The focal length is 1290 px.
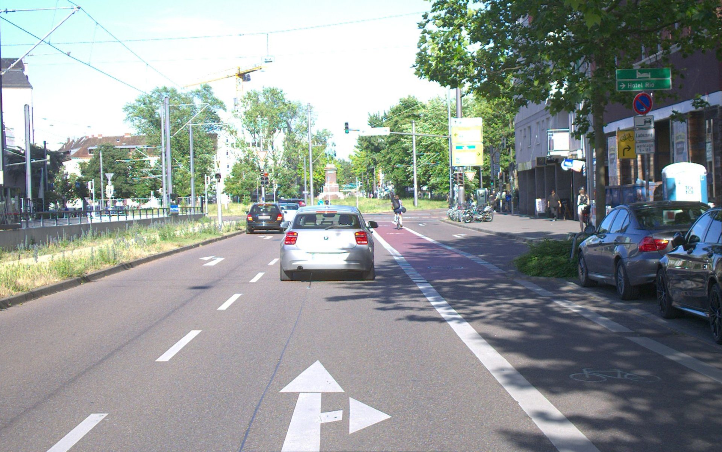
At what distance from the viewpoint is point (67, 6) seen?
3655cm

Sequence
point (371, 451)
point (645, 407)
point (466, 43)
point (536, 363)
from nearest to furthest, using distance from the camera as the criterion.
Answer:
point (371, 451), point (645, 407), point (536, 363), point (466, 43)

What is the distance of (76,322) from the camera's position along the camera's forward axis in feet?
51.7

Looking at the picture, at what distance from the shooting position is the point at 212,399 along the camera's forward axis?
31.9ft

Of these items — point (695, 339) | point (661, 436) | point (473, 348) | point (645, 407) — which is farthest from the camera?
point (695, 339)

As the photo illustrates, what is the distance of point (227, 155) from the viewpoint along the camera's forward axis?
54725 mm

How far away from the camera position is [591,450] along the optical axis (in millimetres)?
7886

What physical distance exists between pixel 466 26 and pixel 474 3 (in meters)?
3.09

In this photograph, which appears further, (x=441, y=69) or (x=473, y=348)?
(x=441, y=69)

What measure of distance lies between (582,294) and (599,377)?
9771 millimetres

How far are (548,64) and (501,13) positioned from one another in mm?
1852

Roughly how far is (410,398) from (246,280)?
1413cm

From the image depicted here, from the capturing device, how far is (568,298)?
20.1 m

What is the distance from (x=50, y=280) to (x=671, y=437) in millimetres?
14592

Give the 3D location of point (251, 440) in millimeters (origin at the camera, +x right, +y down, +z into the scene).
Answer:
(-668, 1350, 8015)

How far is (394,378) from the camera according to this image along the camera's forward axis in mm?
10929

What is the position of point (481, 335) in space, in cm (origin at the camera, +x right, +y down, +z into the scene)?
(139, 128, 1460)

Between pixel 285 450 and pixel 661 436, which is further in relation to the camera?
pixel 661 436

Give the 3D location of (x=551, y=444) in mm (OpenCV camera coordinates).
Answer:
(1203, 1380, 8039)

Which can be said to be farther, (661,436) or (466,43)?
(466,43)

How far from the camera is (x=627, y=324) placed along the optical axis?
15.9 metres

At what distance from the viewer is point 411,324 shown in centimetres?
1573

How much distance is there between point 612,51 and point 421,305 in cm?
929
